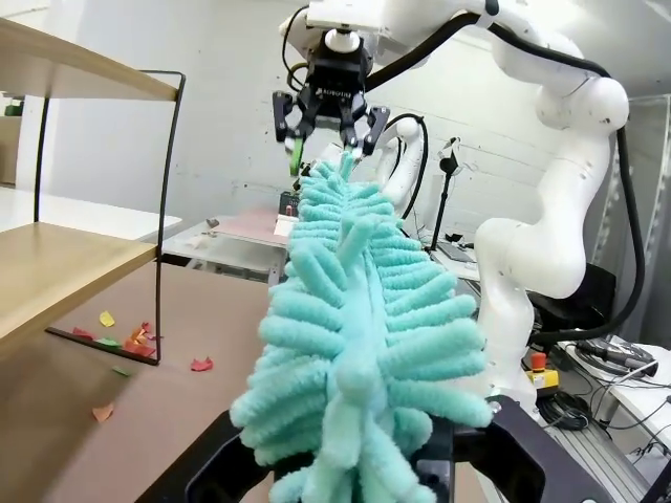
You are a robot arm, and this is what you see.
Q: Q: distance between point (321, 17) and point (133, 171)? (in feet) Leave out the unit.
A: 7.9
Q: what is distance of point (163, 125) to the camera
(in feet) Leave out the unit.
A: 8.4
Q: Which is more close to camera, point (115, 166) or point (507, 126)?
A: point (115, 166)
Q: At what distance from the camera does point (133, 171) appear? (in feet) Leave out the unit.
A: 7.5
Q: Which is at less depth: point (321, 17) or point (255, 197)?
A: point (321, 17)
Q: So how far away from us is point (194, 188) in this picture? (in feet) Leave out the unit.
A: 10.6
